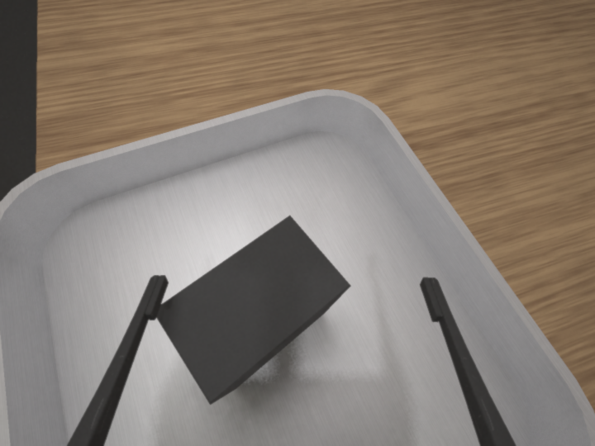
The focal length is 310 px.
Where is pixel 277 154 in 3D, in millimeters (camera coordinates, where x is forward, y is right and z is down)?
(278, -18, -60)

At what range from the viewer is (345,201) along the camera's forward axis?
263mm

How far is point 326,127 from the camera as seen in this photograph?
28.7cm

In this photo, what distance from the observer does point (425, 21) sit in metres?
0.38

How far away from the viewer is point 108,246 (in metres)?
0.23

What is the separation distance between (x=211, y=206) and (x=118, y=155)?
7.3cm

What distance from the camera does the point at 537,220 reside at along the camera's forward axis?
271 millimetres

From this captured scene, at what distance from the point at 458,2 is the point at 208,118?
13.86 inches

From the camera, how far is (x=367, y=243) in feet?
0.82

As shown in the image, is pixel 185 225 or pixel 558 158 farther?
pixel 558 158

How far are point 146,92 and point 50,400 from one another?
0.845 ft

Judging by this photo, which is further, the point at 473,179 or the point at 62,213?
the point at 473,179

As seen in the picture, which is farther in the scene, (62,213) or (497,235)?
(497,235)

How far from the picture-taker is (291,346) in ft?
0.70

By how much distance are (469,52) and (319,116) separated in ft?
0.72

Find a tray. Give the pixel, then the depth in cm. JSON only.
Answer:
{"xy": [211, 209], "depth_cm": 25.2}

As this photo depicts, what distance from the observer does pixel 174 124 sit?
0.945 feet

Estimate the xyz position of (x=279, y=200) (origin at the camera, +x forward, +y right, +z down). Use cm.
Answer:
(25.9, -1.5, -1.9)

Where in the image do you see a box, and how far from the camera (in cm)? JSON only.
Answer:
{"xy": [250, 307], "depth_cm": 13.6}
